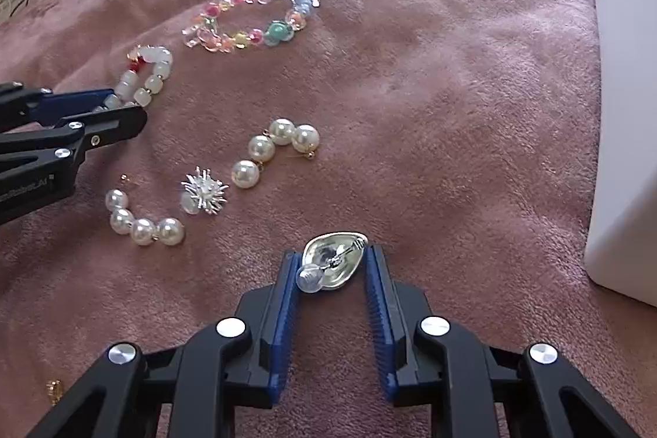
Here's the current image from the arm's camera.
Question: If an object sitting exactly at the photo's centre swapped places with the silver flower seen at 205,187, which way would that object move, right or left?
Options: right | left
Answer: left

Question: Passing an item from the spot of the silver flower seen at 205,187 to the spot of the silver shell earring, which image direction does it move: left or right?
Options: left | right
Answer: right

